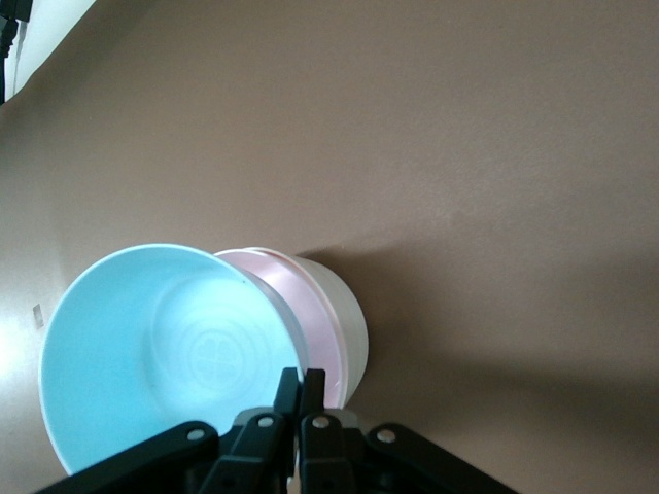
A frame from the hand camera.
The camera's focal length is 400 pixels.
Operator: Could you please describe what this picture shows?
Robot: The picture looks down on round, open containers with light blue and pink interiors resting close together on a brownish surface, with gripper jaws at the bottom edge.
Operator: How far does the camera sit from the pink bowl near <313, 310>, in inches? Answer in a sentence.
Robot: That's 7.9 inches.
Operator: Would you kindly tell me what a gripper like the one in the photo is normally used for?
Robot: It is normally used for grasping and moving objects.
Operator: What's the camera depth reading for the blue bowl near <154, 360>, in inches? Tell me briefly.
Robot: Looks like 7.9 inches.
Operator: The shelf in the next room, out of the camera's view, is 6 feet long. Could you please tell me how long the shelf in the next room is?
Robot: It is 6 feet long.
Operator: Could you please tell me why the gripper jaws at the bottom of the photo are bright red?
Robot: The gripper jaws are actually black, not bright red.
Operator: Between the point near <348, 310> and the spot at pixel <281, 195>, what's the distance, in inches? Tell me briefly.
Robot: Roughly 3.9 inches in a straight line.
